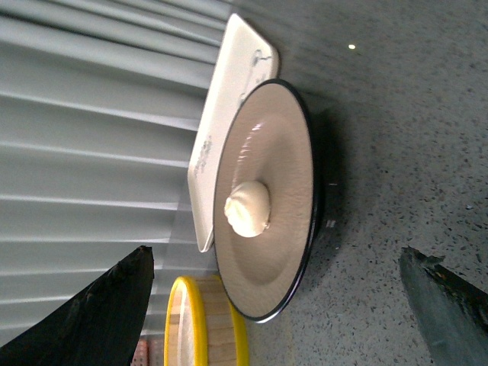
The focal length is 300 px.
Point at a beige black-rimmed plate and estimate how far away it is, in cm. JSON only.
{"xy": [267, 150], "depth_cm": 32.5}
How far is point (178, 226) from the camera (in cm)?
86.2
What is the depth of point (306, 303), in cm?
27.7
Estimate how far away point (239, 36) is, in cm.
51.7
